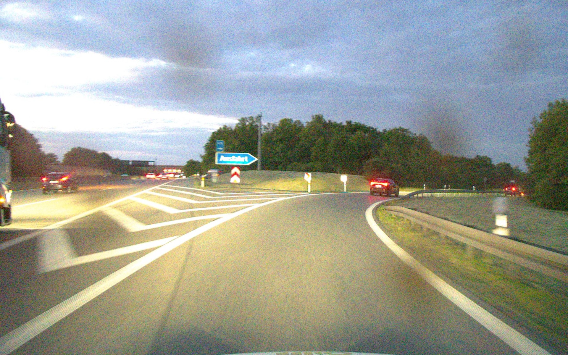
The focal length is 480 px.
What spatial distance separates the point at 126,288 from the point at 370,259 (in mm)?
4618

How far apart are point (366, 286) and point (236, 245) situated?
150 inches

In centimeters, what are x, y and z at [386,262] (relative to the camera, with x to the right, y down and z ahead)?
(179, 152, 869)

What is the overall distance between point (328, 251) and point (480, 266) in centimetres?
286

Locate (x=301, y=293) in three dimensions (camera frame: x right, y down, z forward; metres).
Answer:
(0.17, 1.47, 6.16)

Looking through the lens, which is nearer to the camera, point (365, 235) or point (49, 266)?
point (49, 266)

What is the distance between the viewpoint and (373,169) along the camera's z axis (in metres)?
69.0

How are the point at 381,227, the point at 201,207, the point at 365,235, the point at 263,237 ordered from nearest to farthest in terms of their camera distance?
the point at 263,237 < the point at 365,235 < the point at 381,227 < the point at 201,207

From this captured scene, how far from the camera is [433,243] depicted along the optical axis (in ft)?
37.8

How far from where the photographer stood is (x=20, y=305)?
533 cm

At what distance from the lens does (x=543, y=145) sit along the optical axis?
57025mm

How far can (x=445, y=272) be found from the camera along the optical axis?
800 centimetres

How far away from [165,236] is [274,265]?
3.93 metres

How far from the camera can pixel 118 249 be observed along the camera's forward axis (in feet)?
29.6

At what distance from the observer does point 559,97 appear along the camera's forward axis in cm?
5528

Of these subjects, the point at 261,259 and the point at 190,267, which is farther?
the point at 261,259

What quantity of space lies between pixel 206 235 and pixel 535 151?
62.0m

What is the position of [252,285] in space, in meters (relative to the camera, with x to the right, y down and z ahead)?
(-0.50, 1.44, 6.51)

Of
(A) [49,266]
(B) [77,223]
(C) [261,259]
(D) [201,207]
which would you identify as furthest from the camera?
(D) [201,207]

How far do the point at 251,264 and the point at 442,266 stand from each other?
3.42 meters

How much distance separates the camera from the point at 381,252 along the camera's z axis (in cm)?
980

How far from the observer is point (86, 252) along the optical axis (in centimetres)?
883

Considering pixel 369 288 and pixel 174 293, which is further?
pixel 369 288
